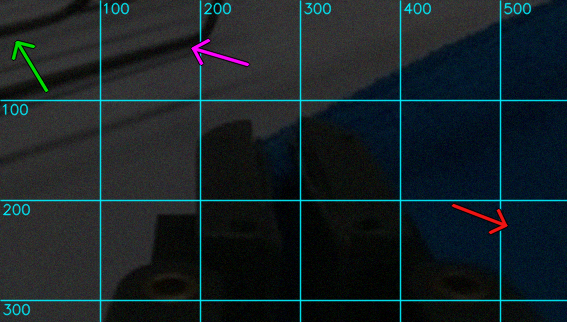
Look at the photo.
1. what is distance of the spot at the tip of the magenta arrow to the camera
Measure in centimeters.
27.0cm
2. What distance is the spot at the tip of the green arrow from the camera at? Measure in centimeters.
24.4cm
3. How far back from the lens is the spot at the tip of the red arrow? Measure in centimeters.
15.8cm
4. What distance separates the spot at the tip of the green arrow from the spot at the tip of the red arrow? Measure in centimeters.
18.1cm
